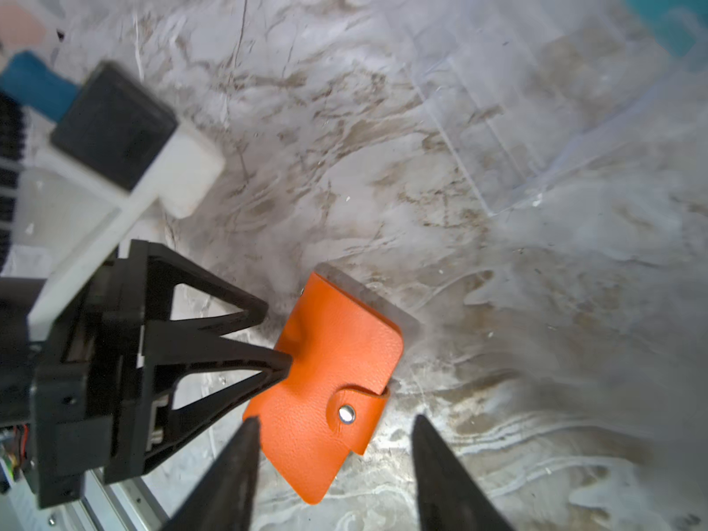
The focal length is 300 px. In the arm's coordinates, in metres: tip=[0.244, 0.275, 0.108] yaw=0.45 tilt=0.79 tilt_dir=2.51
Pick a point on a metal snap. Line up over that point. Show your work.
Metal snap: pixel (348, 414)
Going straight down, the gripper lands at: (400, 385)
Error right in the image ≈ -0.026 m
Error up in the image ≈ -0.013 m
Image right, in the arm's axes = (cos(yaw), sin(yaw)) = (cos(0.45), sin(0.45)) = (0.900, 0.435)
Image up, in the arm's axes = (-sin(yaw), cos(yaw)) = (-0.435, 0.900)
Move = error right · image right + error up · image up = -0.026 · (0.900, 0.435) + (-0.013) · (-0.435, 0.900) = (-0.018, -0.023) m
Goal = tip + move = (0.244, 0.275) + (-0.018, -0.023) = (0.226, 0.252) m
Distance to move = √((-0.018)² + (-0.023)²) = 0.029 m
Already lined up (within 0.02 m)? 0.029 ≥ 0.02, so no
